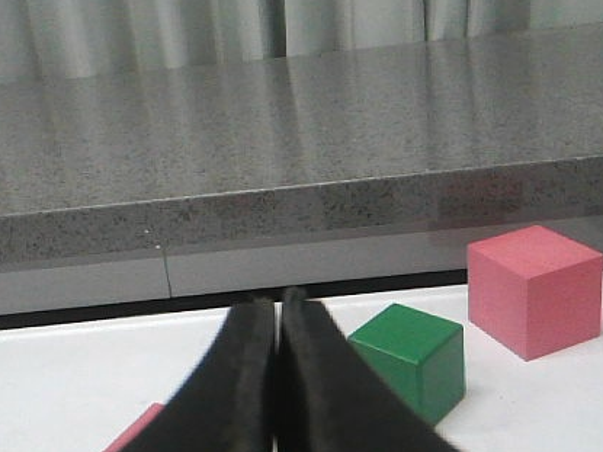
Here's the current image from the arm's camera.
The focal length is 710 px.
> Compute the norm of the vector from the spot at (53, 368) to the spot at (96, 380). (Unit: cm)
Around 4.3 centimeters
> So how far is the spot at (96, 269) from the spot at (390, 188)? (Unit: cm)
Around 24.1 centimeters
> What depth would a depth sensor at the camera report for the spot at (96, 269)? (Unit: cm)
Around 56.7 centimeters
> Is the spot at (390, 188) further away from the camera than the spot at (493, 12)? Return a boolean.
False
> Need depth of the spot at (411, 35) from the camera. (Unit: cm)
Around 113.5 centimeters
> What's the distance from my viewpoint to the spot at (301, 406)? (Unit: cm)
Around 9.1 centimeters
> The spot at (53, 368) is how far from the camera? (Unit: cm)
Around 52.4 centimeters
